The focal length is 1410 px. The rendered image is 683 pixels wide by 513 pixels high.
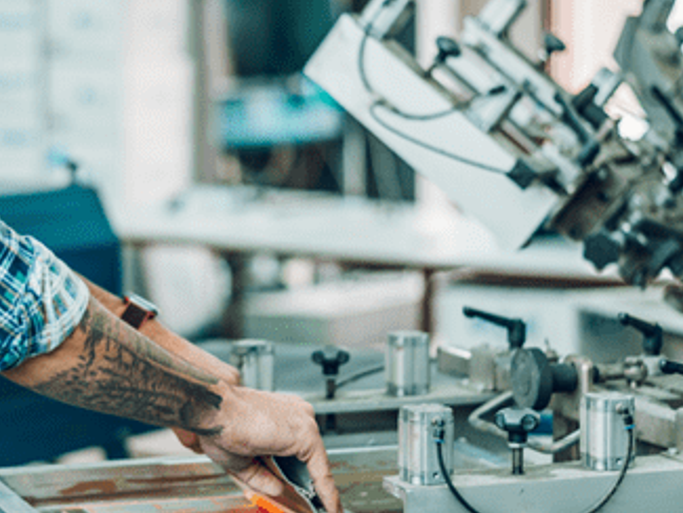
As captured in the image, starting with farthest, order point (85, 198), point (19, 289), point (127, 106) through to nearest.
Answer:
point (127, 106) → point (85, 198) → point (19, 289)

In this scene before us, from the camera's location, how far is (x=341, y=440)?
1530 mm

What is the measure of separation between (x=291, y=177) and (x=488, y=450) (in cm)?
466

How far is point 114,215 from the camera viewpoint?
4453 mm

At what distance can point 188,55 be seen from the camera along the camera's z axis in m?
5.05

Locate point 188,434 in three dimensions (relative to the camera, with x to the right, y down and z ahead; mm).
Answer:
(-141, 163, 1293)

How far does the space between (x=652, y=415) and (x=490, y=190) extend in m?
0.49

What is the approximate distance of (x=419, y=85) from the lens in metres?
1.74

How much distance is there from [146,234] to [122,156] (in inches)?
25.3

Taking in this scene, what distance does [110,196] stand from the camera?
4704mm

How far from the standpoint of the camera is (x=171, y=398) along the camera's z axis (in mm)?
1132

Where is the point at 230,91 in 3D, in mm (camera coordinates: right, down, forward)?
(-461, -686, 5828)

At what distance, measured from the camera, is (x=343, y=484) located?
4.42 feet

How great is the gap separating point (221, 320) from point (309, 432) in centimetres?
310

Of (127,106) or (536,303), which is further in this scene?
(127,106)

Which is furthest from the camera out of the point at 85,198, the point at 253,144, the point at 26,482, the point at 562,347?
the point at 253,144

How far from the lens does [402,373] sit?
158cm

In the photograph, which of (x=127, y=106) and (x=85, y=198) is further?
(x=127, y=106)

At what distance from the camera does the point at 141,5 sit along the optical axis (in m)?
4.78

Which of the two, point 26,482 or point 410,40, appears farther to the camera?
point 410,40

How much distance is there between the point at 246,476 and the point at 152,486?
0.14 metres

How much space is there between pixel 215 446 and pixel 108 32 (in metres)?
3.69

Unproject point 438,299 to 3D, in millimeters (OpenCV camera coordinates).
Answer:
(226, 101, 3398)
